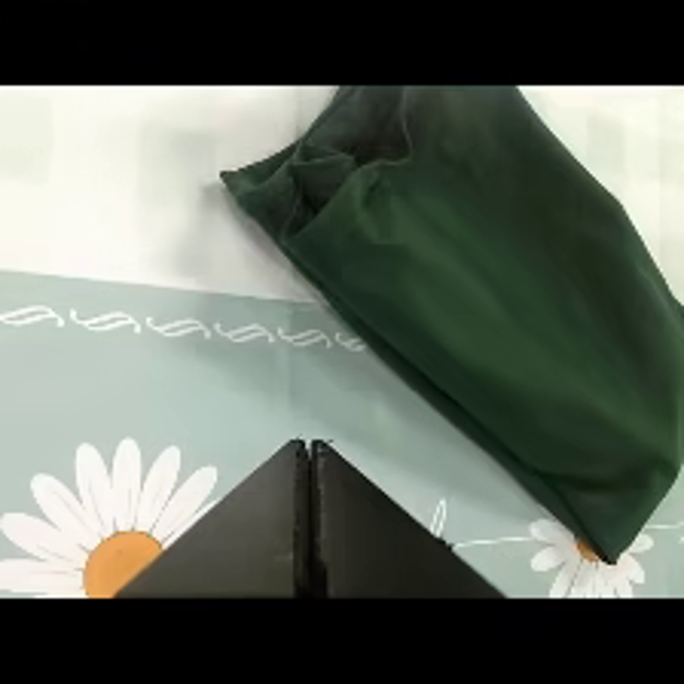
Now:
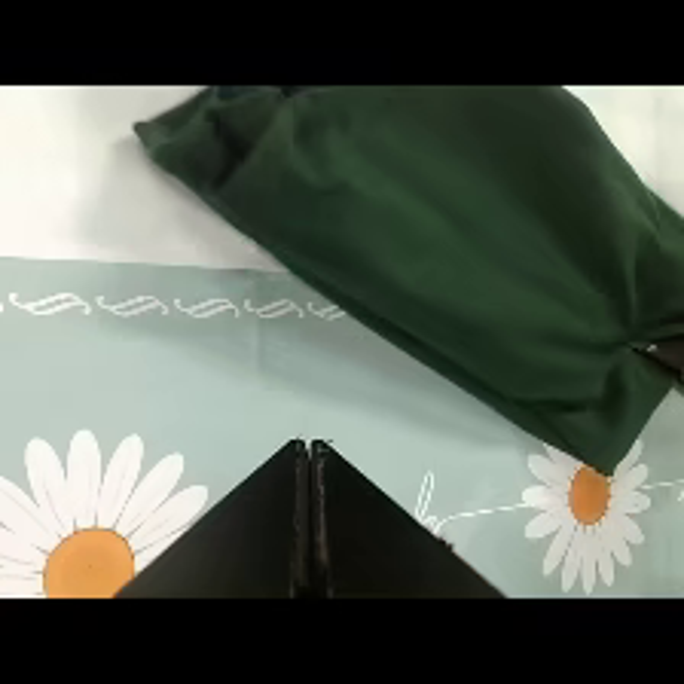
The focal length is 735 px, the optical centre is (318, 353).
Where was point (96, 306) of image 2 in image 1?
[145, 326]
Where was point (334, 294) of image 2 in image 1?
[360, 327]
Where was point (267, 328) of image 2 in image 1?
[296, 356]
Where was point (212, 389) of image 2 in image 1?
[245, 408]
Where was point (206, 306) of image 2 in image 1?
[243, 332]
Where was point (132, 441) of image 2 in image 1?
[171, 452]
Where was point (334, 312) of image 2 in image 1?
[358, 345]
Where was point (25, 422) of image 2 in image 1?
[77, 429]
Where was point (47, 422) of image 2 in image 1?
[96, 430]
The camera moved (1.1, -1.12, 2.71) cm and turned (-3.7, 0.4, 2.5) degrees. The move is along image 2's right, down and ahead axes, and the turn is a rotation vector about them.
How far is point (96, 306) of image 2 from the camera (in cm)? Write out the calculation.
Same point in image 1: (145, 326)
Lens distortion: small
With the camera's turn undone = (145, 326) rotated by (3.7, -0.4, -2.5) degrees = (137, 286)
Disparity in x = 137 - 96 = 41 px
Pixels from centre = 137 - 318 = -181 px
Depth = (focal length * move right - pixels from centre * move ahead) / disparity = (735 * 1.1 - (-181) * 2.71) / 41 = (808.5 - (-490.51)) / 41 = 1299.01 / 41 = 31.7 cm
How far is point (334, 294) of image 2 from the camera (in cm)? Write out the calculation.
Same point in image 1: (360, 327)
Lens distortion: small
With the camera's turn undone = (360, 327) rotated by (3.7, -0.4, -2.5) degrees = (353, 278)
Disparity in x = 353 - 334 = 19 px
Pixels from centre = 353 - 318 = 35 px
Depth = (focal length * move right - pixels from centre * move ahead) / disparity = (735 * 1.1 - 35 * 2.71) / 19 = (808.5 - 94.85) / 19 = 713.65 / 19 = 37.6 cm
